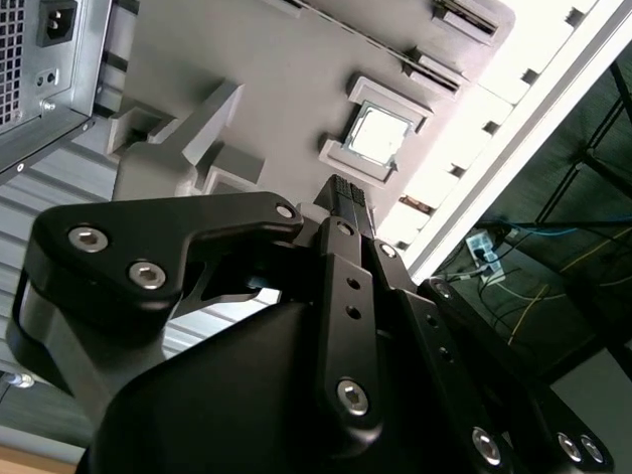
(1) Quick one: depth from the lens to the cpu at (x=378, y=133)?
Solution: In this image, the depth of the cpu at (x=378, y=133) is roughly 0.276 metres.
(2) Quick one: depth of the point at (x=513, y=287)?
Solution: In this image, the depth of the point at (x=513, y=287) is roughly 1.424 metres.
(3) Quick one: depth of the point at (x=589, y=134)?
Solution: In this image, the depth of the point at (x=589, y=134) is roughly 1.132 metres.
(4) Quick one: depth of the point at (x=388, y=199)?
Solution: In this image, the depth of the point at (x=388, y=199) is roughly 0.321 metres.
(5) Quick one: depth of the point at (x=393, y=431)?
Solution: In this image, the depth of the point at (x=393, y=431) is roughly 0.071 metres.
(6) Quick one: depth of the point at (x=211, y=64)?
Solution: In this image, the depth of the point at (x=211, y=64) is roughly 0.267 metres.
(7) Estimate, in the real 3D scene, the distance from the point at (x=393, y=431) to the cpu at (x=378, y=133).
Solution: The distance from the point at (x=393, y=431) to the cpu at (x=378, y=133) is 0.233 metres.
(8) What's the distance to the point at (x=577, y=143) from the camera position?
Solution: The distance from the camera to the point at (x=577, y=143) is 1.148 metres.
